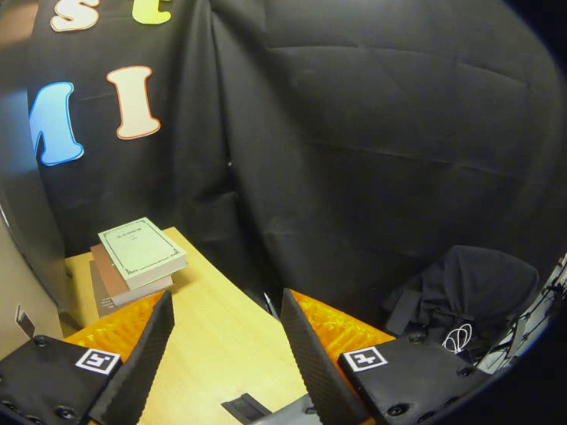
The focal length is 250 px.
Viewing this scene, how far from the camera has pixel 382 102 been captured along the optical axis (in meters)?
0.611

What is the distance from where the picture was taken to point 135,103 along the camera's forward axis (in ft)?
2.116

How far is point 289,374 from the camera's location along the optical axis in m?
0.396

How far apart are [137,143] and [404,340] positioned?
89.1 cm

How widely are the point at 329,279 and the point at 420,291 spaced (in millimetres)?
353

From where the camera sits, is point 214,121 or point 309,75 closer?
point 309,75

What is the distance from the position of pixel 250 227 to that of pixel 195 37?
0.903 meters

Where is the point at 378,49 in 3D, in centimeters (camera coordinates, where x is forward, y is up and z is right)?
(54.2, 52.7, 32.8)

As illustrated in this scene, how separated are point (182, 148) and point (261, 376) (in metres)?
0.865

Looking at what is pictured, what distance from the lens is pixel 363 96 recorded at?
623mm

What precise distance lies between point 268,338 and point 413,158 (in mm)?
655

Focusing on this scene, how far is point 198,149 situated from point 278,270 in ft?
2.041

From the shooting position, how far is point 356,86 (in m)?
0.618

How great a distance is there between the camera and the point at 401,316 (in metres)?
0.631

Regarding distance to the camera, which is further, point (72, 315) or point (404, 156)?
point (404, 156)

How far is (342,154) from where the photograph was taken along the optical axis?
71.7 cm

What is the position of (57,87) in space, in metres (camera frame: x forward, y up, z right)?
(0.397, 0.427, -0.648)

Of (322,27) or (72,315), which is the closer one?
(72,315)

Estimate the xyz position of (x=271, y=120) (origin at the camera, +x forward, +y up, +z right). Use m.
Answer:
(0.749, 0.337, -0.028)

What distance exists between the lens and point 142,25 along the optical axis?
21.04 inches

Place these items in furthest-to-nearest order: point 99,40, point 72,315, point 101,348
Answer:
point 99,40 → point 72,315 → point 101,348

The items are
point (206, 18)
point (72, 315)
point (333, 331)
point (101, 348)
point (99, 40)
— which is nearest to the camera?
point (101, 348)

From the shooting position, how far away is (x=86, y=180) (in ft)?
1.924
